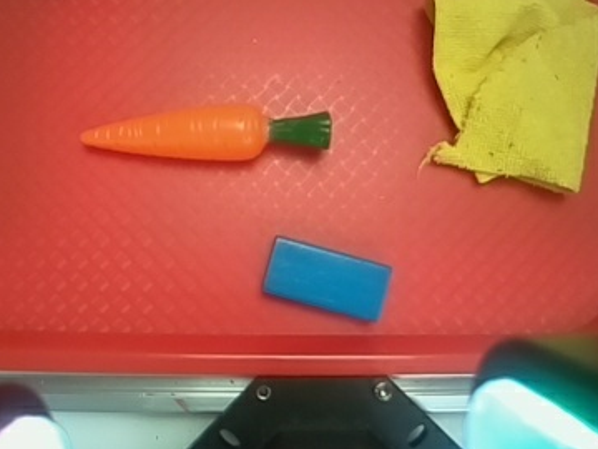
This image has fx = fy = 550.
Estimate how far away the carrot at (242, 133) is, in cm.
28.1
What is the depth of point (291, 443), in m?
0.246
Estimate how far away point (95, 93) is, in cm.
29.3
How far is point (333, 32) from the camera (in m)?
0.298
